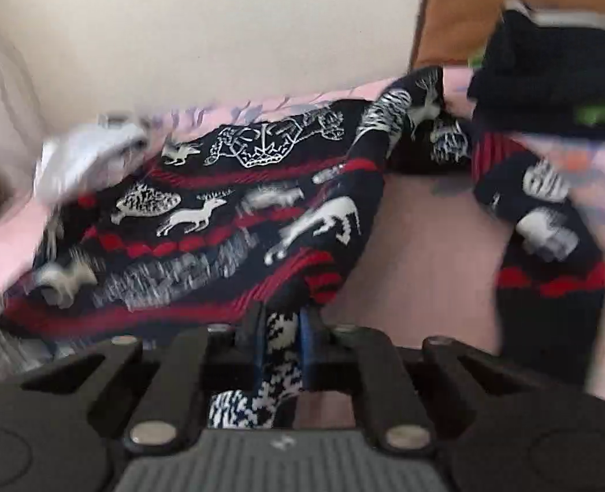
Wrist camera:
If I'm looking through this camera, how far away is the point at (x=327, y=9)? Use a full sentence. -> The depth at the point at (x=327, y=9) is 55.3 centimeters.
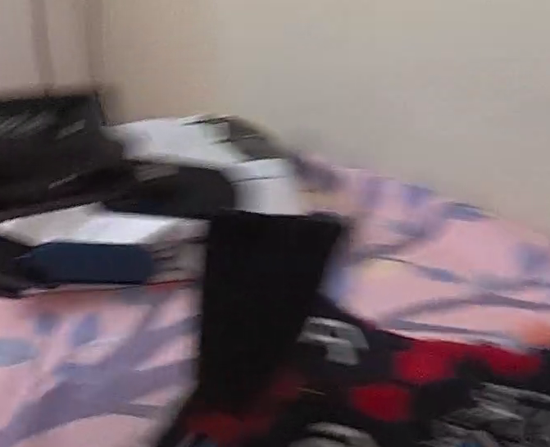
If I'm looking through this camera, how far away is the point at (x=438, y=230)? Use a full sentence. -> The depth at the point at (x=438, y=230) is 44.5 centimeters.
